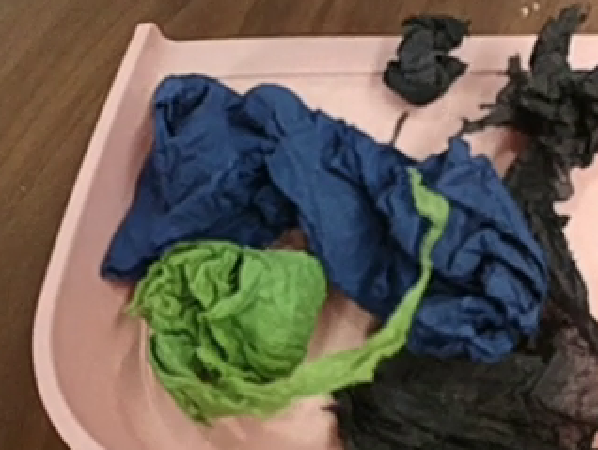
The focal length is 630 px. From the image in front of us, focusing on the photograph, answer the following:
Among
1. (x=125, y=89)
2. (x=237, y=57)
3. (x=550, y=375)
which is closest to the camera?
(x=550, y=375)

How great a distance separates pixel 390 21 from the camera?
18.5cm

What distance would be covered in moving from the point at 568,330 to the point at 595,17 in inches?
4.91

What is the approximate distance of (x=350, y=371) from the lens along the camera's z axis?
0.355 ft

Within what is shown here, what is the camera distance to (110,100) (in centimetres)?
14.4

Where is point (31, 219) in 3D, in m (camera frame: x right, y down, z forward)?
(-0.076, -0.003, 0.169)

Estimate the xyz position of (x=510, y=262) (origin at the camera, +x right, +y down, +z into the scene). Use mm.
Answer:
(37, 6, 106)

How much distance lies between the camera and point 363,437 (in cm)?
11.2

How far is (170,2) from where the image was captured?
0.20 meters

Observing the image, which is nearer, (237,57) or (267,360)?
(267,360)

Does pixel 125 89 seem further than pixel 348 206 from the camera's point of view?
Yes

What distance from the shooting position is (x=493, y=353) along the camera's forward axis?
10.5 centimetres

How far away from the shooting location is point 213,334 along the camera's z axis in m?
0.11

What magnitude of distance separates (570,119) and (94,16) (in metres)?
0.15

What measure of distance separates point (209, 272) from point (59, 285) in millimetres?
30

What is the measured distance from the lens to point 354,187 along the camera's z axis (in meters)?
0.12

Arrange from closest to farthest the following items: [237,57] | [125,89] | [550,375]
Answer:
[550,375]
[125,89]
[237,57]

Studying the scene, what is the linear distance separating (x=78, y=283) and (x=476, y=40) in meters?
0.12

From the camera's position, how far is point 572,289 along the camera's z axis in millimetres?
110

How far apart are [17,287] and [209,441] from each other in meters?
0.07

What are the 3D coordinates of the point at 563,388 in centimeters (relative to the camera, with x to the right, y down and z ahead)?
(4.6, 2.9, 10.2)

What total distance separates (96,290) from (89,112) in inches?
2.95

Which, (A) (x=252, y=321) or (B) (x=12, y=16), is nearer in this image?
(A) (x=252, y=321)
